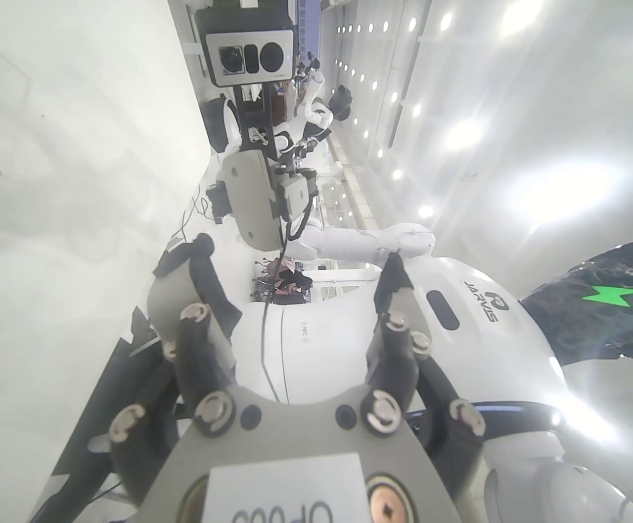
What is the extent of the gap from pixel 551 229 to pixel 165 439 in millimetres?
3530

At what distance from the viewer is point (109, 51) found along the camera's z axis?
30.8 centimetres

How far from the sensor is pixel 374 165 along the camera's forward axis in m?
6.323

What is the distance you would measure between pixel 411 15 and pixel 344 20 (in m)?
2.359

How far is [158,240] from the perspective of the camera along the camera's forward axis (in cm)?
38.4

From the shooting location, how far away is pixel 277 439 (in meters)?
0.061

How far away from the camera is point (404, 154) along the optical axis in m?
5.279

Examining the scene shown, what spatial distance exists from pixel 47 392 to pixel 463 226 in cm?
475.7

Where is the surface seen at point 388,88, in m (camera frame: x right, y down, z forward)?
(2.081, -4.225, 5.463)

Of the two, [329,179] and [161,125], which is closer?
[161,125]

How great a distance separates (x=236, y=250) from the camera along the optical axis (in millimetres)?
3073

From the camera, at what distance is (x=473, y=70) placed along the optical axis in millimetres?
3370

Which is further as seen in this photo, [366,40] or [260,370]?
[366,40]

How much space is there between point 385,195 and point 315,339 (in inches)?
244.21

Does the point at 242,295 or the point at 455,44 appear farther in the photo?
the point at 455,44

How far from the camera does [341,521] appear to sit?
0.155 feet

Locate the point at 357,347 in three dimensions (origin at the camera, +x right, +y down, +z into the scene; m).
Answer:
(0.086, 0.143, 0.358)
